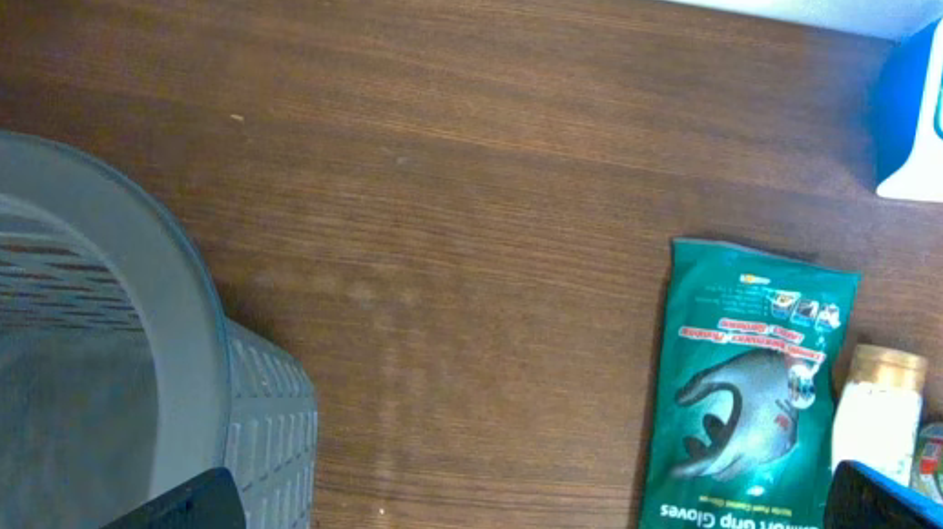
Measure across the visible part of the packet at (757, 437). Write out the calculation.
Actual size ≈ 12.5 cm
Opposite edges: (655, 426), (829, 446)
Size in the image = √((829 - 655)² + (446 - 426)²) = 175 px
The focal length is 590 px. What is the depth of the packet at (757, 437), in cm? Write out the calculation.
Depth = focal length × actual size / size in the image = 590 × 12.5 / 175 = 42.1 cm
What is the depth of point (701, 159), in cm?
47.4
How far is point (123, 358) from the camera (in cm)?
40.0
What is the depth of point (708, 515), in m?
0.411
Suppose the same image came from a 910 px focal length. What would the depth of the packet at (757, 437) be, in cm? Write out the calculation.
Depth = focal length × actual size / size in the image = 910 × 12.5 / 175 = 65.0 cm
